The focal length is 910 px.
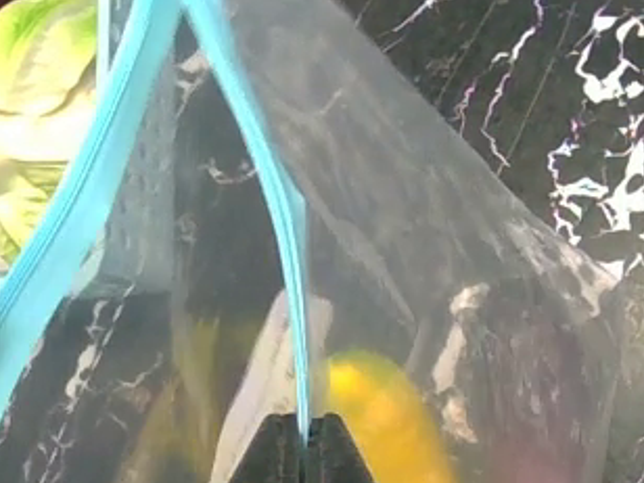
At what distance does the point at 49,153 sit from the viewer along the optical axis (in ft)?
1.285

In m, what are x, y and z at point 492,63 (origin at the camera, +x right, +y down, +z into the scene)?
(0.077, -0.079, 0.418)

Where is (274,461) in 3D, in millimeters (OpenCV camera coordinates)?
(-6, 29, 118)

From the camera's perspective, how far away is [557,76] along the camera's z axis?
16.04 inches

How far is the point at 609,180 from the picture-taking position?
0.390 metres

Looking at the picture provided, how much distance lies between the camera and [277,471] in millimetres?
114

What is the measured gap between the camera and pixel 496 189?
0.405 meters

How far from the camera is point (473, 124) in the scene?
415 millimetres

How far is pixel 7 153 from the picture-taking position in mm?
392

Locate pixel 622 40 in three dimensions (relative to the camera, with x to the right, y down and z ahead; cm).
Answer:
(13.0, -8.6, 40.1)

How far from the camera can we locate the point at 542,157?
40.2 centimetres

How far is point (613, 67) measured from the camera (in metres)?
0.400
